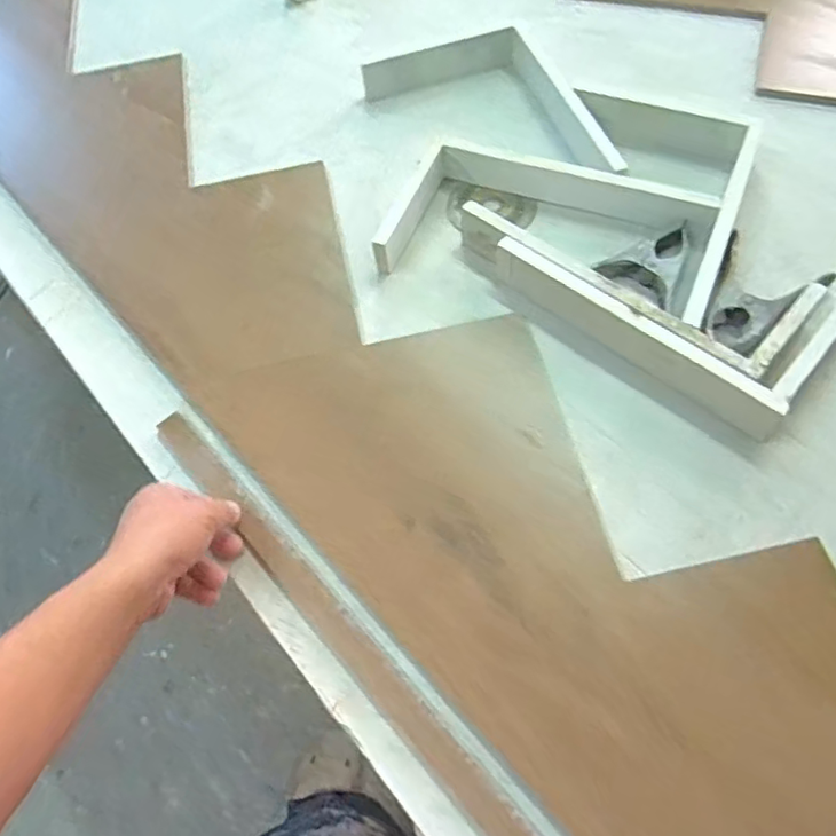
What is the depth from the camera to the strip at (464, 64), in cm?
79.1
